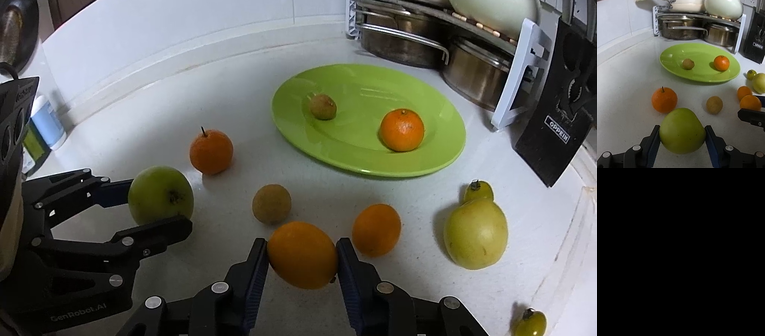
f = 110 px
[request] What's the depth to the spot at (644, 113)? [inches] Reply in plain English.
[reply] The depth is 6.6 in.
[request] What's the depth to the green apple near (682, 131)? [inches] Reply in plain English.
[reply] The depth is 3.3 in.
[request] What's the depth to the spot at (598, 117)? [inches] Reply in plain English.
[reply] The depth is 6.1 in.
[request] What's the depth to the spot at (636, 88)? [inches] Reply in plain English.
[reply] The depth is 8.4 in.
